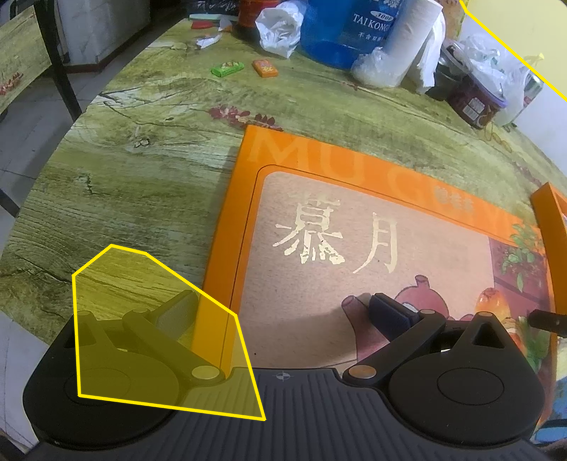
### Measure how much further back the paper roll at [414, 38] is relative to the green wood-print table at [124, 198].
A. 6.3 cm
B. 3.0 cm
A

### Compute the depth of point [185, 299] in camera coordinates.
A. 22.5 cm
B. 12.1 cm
B

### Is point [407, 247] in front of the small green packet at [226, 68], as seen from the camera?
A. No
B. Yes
B

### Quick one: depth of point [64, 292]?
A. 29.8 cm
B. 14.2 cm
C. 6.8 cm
B

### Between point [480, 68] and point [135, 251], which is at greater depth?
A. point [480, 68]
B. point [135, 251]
A

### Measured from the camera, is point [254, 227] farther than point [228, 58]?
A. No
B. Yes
A

